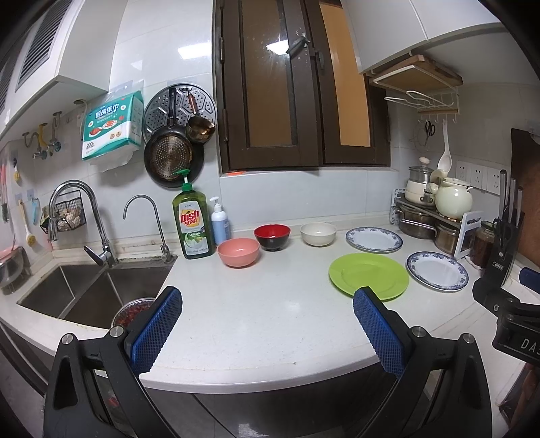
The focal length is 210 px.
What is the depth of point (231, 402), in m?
0.273
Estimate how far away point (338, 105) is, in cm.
71.3
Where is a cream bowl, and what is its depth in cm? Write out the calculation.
Pixel: (312, 238)
Opposite edges: (301, 234), (335, 234)
Apparent size = 335 - 301 = 34 px
True size ≈ 11.3 cm
Distance from the camera = focal length × true size / apparent size = 210 × 11.3 / 34 = 69.8 cm
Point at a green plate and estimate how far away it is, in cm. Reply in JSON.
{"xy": [351, 273], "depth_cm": 51.0}
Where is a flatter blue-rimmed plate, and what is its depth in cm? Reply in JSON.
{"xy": [372, 239], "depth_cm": 69.8}
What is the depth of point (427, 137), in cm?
59.3
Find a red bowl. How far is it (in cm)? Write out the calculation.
Pixel: (267, 238)
Opposite edges: (255, 237), (288, 237)
Apparent size = 288 - 255 = 33 px
True size ≈ 10.1 cm
Distance from the camera = focal length × true size / apparent size = 210 × 10.1 / 33 = 64.3 cm
